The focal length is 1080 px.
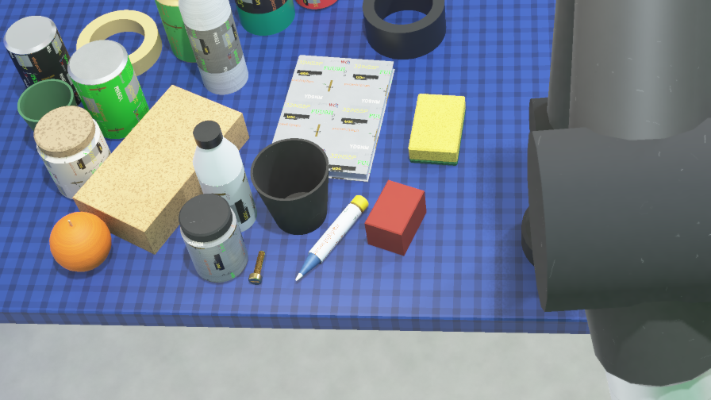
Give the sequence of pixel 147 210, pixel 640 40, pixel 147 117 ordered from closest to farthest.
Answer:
pixel 640 40, pixel 147 210, pixel 147 117

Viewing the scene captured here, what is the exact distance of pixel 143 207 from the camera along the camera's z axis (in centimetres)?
124.1

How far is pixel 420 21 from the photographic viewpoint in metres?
1.370

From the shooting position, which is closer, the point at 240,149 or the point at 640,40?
the point at 640,40

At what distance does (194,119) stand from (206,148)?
0.546 feet

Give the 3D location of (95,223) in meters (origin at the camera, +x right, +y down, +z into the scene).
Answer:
(-0.294, 0.026, 1.226)

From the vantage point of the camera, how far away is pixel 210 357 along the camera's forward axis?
194.3 centimetres

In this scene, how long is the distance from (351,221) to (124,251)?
0.883ft

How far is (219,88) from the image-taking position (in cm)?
138.9

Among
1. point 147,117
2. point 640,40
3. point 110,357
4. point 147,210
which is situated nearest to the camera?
point 640,40

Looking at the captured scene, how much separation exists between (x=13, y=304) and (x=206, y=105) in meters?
0.325

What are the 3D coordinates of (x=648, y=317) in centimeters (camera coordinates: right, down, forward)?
(12.1, 4.8, 44.5)

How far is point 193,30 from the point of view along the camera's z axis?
1.311 m

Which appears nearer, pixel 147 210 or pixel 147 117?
pixel 147 210

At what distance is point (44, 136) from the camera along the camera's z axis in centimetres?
125.6

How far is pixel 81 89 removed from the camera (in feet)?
4.262

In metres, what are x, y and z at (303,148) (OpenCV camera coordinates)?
(-0.059, -0.058, 1.234)

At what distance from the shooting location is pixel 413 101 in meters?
1.356

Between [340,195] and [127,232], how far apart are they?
0.823ft

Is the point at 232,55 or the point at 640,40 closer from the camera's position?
the point at 640,40

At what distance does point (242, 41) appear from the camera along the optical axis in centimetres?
145.2

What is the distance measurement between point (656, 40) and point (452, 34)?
3.261ft

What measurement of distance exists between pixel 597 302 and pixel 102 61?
0.973 meters
